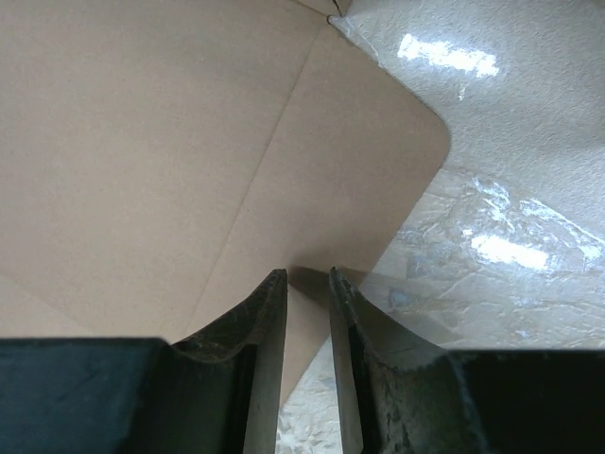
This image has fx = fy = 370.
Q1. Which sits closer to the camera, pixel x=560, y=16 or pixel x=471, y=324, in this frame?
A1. pixel x=560, y=16

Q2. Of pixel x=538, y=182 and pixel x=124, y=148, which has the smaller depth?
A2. pixel x=538, y=182

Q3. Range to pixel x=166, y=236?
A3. 0.17m

